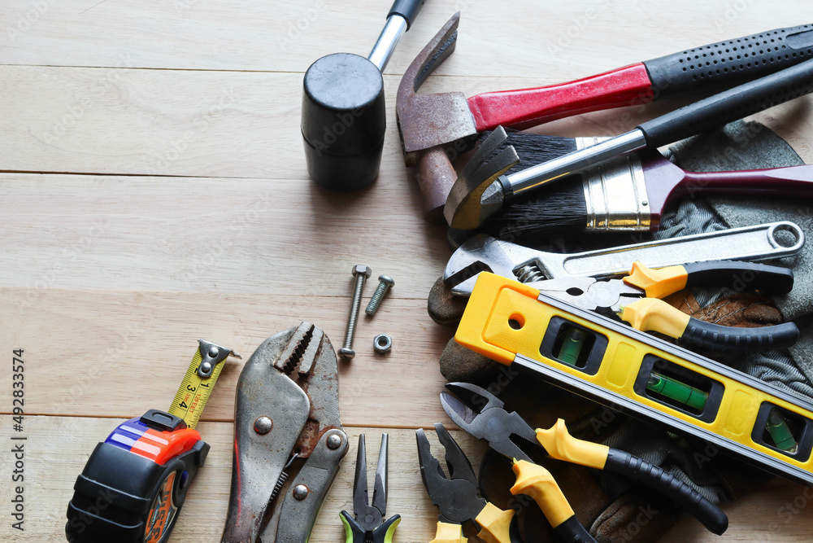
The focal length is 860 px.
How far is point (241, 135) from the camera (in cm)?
54.6
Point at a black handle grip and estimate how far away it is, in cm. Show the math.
Location: (667, 488)
Endpoints: (609, 453), (728, 524)
Size in pixels = sqrt((728 - 609)**2 + (524 - 453)**2) = 139 px
Actual size ~ 7.1 cm
Distance = focal length * actual size / size in pixels = 860 * 7.1 / 139 = 43.9 cm
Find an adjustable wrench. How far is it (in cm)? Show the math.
Location: (614, 256)
Endpoints: (443, 273), (804, 241)
Size in pixels = sqrt((804 - 443)**2 + (273 - 241)**2) = 362 px
Actual size ~ 20.8 cm
Distance = focal length * actual size / size in pixels = 860 * 20.8 / 362 = 49.4 cm
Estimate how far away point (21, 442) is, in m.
0.483
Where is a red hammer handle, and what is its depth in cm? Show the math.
Location: (562, 98)
Endpoints: (474, 115), (651, 82)
Size in pixels = sqrt((651 - 474)**2 + (115 - 82)**2) = 180 px
Actual size ~ 11.1 cm
Distance = focal length * actual size / size in pixels = 860 * 11.1 / 180 = 53.0 cm
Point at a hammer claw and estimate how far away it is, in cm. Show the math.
Location: (480, 182)
Endpoints: (456, 227), (506, 134)
Size in pixels = sqrt((506 - 456)**2 + (227 - 134)**2) = 106 px
Actual size ~ 5.8 cm
Distance = focal length * actual size / size in pixels = 860 * 5.8 / 106 = 47.1 cm
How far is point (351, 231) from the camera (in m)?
0.529
